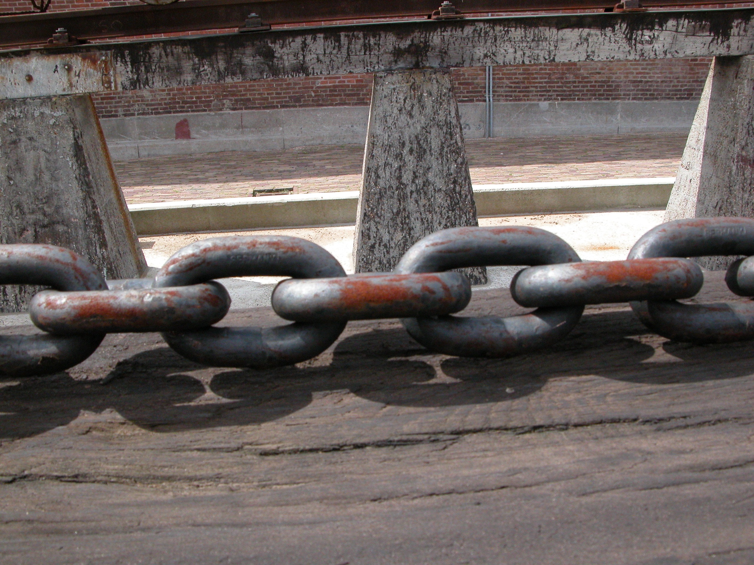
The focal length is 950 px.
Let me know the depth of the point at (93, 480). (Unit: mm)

Maybe 1646 mm.

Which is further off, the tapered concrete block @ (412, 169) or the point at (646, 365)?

I'd go with the tapered concrete block @ (412, 169).

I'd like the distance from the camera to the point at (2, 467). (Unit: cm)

The camera is 165.0 cm from the point at (2, 467).

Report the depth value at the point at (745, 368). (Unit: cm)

About 168.7 cm.

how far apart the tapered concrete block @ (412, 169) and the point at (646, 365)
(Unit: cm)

It's about 95.5 cm.

